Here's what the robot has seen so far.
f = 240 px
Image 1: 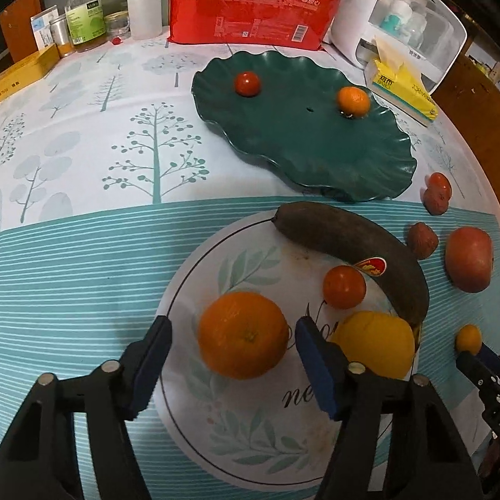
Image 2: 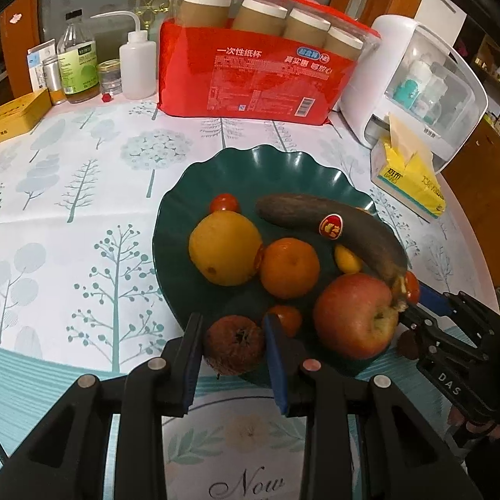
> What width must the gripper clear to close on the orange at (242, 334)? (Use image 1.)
4 centimeters.
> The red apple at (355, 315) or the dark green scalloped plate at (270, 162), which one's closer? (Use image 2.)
The red apple.
